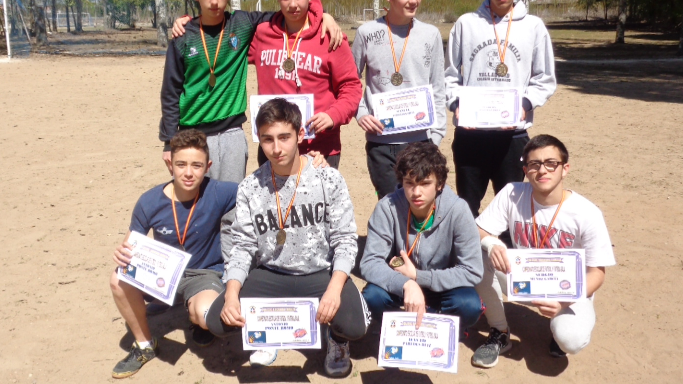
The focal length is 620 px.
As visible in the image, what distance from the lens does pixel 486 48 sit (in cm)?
397

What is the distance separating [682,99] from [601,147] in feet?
16.3

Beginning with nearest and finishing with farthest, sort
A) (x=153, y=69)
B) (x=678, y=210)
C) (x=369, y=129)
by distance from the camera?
1. (x=369, y=129)
2. (x=678, y=210)
3. (x=153, y=69)

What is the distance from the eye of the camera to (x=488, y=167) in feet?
13.5

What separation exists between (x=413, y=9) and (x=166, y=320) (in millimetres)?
2592

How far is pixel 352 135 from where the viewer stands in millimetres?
9623

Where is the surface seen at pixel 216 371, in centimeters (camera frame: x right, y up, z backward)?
(-71, -102, -355)

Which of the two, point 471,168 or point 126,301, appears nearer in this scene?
point 126,301

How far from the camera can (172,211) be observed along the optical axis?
3614 millimetres

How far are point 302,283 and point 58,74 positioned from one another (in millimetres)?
15228

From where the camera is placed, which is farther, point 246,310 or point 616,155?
point 616,155

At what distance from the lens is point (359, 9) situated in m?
40.2

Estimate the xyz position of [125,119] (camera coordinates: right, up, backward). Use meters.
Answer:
(-3.71, 1.26, -10.60)

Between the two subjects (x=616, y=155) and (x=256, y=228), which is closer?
(x=256, y=228)

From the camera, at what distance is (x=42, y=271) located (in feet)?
15.5

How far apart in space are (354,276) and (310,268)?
1303 millimetres

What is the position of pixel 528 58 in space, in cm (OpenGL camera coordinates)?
(119, 85, -394)

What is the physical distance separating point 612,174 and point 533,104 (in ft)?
12.3

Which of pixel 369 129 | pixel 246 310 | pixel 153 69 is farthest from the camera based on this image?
pixel 153 69

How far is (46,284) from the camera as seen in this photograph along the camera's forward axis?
4526 millimetres

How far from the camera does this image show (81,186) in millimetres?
6821

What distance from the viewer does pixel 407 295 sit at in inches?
128

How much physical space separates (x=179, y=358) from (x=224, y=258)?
0.67 meters
